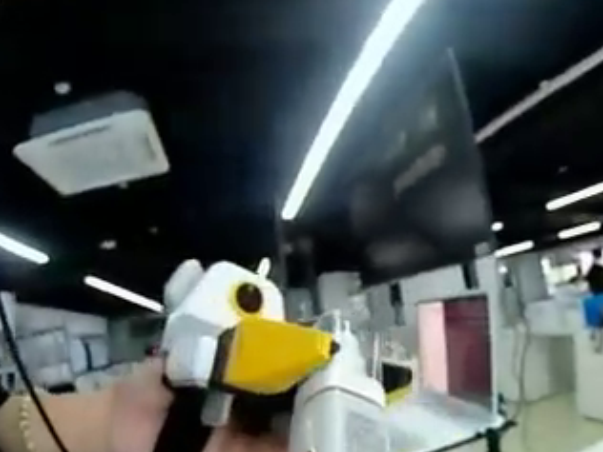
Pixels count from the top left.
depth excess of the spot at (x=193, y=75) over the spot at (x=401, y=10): 0.7 metres
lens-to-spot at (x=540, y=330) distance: 3.0 metres
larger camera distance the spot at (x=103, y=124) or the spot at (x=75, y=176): the spot at (x=75, y=176)
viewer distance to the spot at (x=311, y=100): 3.0 metres
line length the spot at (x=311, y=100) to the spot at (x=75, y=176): 1.9 metres
